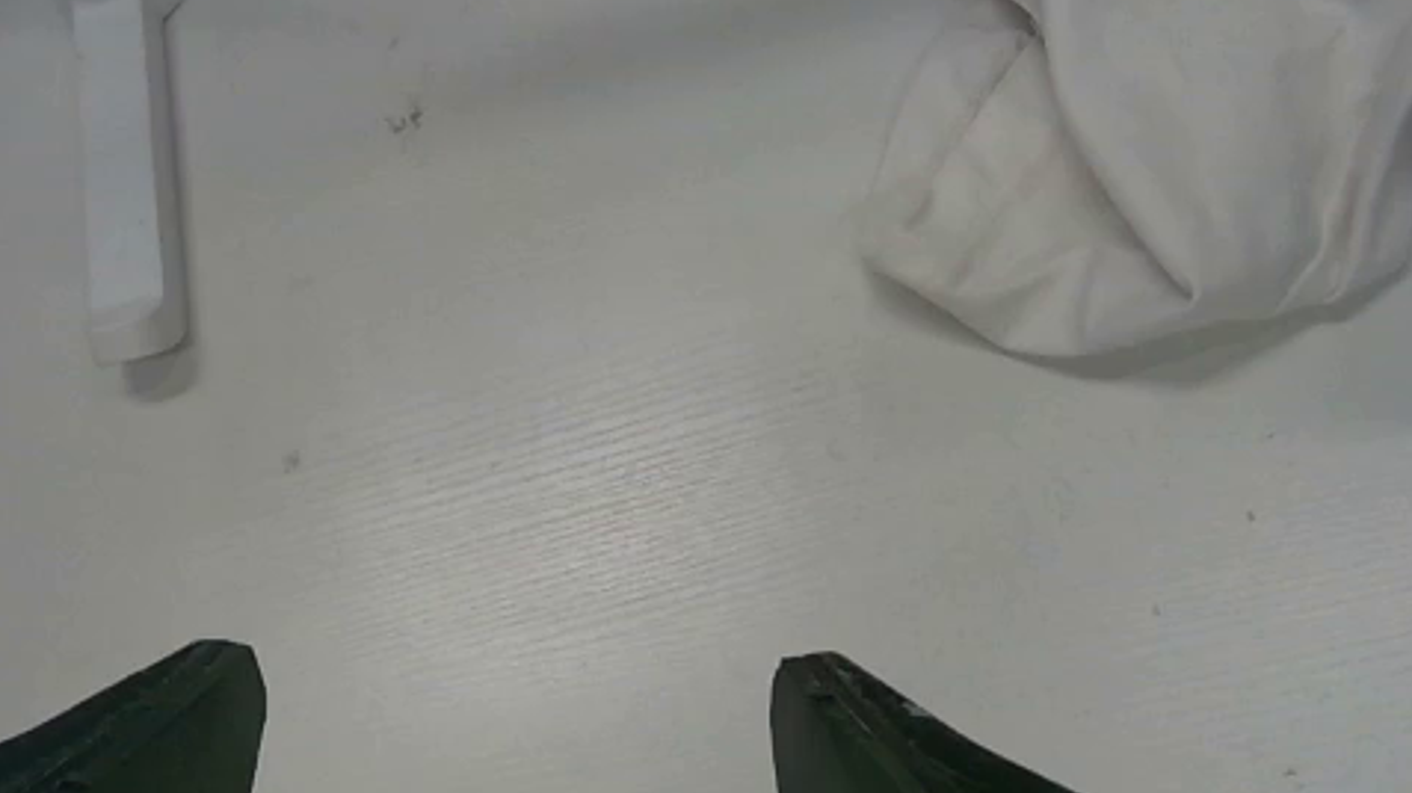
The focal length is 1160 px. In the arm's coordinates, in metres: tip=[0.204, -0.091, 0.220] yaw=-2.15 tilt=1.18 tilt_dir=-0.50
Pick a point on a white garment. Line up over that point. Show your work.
White garment: pixel (1265, 1)
Going straight down, the gripper lands at: (679, 789)
Error right in the image ≈ 0.185 m
Error up in the image ≈ 0.223 m
Image right, in the arm's axes = (cos(yaw), sin(yaw)) = (cos(-2.15), sin(-2.15)) = (-0.547, -0.837)
Image up, in the arm's axes = (-sin(yaw), cos(yaw)) = (0.837, -0.547)
Move = error right × image right + error up × image up = 0.185 × (-0.547, -0.837) + 0.223 × (0.837, -0.547) = (0.085, -0.277) m
Target = tip + move = (0.204, -0.091) + (0.085, -0.277) = (0.289, -0.368) m
Distance to move = √(0.085² + (-0.277)²) = 0.290 m
Lined up before the move (within 0.02 m)? 0.290 ≥ 0.02, so no
